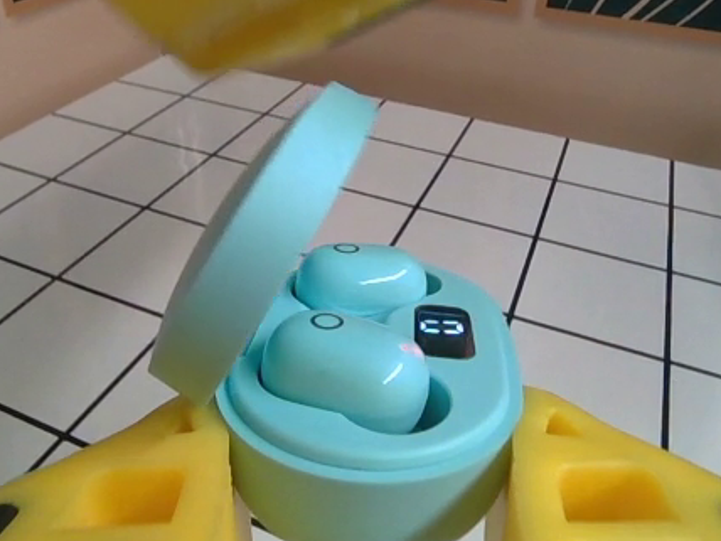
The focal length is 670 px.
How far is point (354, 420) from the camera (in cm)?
7.5
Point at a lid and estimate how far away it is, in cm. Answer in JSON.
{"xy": [265, 223], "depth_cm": 6.9}
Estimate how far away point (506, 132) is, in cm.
68.6
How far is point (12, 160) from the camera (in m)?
0.602
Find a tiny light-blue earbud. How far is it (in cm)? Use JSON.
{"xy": [344, 364], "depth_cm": 7.5}
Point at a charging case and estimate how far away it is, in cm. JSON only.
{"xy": [351, 492], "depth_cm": 7.0}
